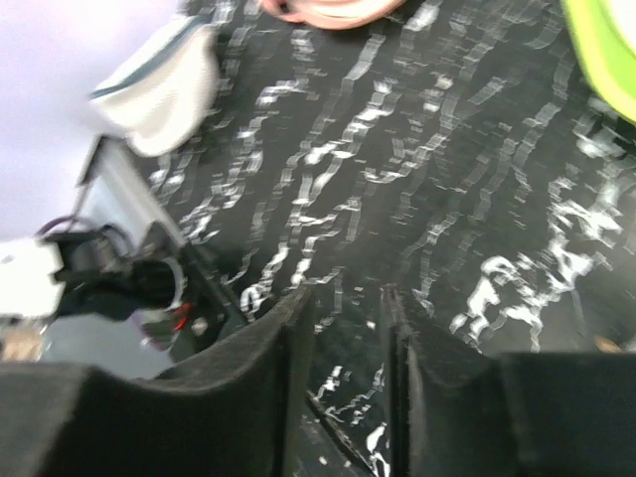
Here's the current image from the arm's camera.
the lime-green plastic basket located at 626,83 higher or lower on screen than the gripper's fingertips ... higher
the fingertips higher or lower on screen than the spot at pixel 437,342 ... higher
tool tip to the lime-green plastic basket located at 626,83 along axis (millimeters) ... 135
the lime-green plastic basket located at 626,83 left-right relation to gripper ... right
